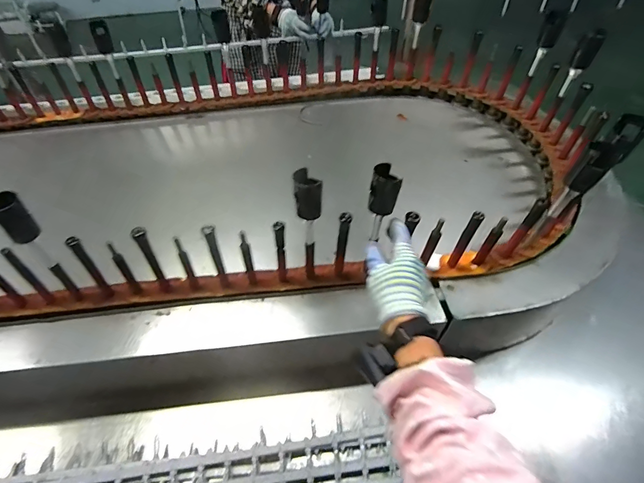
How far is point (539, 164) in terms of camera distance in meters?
0.948

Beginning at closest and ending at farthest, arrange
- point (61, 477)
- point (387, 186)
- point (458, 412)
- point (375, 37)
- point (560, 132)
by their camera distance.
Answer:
1. point (458, 412)
2. point (387, 186)
3. point (61, 477)
4. point (560, 132)
5. point (375, 37)

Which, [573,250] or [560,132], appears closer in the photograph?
[573,250]

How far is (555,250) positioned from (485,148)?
0.379m

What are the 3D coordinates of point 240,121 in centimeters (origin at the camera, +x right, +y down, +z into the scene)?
(-25.4, -36.8, 110.7)

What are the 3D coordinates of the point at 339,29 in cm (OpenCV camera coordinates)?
(5.7, -77.5, 135.0)

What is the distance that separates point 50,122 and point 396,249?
43.15 inches

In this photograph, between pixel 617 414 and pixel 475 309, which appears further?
pixel 617 414

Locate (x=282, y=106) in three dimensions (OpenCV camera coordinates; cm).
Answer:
(-12.4, -40.7, 109.6)

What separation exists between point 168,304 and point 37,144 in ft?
2.983

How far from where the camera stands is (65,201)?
2.536 ft

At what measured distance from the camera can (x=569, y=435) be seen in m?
0.825

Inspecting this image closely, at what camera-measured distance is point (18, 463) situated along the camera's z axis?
0.613m

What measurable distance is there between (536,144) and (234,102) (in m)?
0.809

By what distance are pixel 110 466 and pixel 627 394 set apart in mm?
956

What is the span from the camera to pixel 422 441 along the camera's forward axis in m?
0.354

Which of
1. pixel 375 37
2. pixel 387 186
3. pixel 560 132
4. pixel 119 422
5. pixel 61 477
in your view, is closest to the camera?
pixel 387 186

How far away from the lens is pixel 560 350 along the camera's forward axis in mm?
885

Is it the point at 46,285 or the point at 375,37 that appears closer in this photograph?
the point at 46,285

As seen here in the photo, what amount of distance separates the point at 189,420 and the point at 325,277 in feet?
1.272

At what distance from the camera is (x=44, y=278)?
1.953 ft

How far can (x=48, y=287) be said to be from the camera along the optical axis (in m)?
0.610

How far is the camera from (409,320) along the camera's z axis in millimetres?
444
